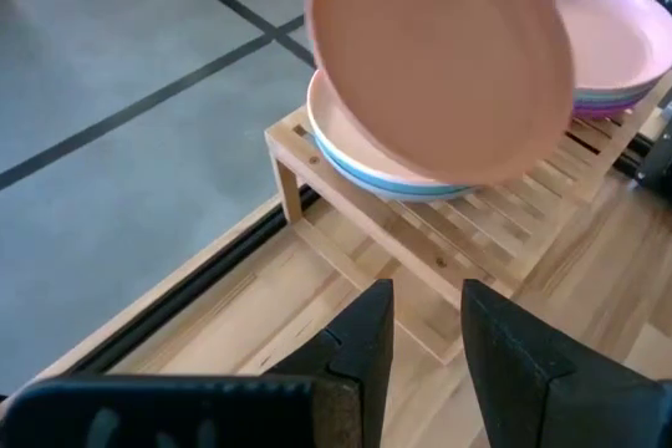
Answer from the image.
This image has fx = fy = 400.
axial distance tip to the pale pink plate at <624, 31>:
14.3 inches
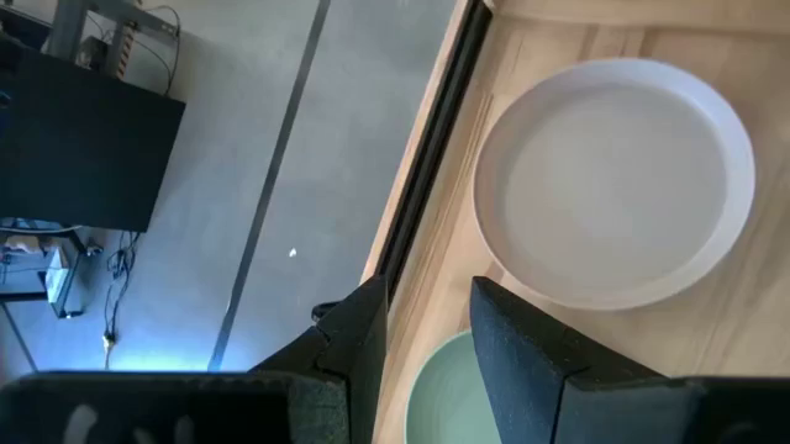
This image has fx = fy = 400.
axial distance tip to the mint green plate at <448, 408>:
7.0 inches
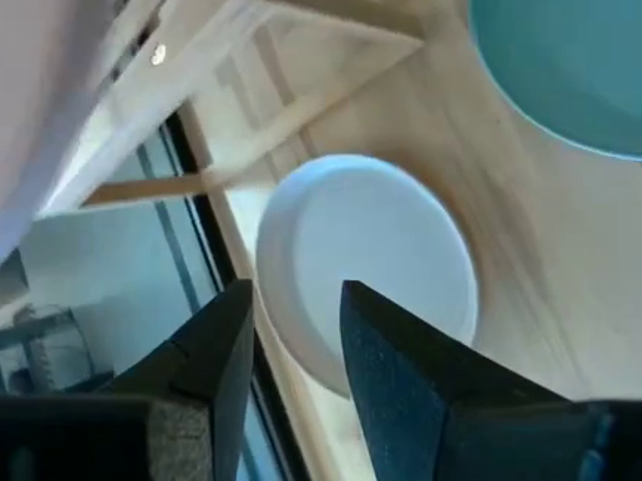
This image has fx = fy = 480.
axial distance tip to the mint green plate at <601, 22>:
6.2 inches
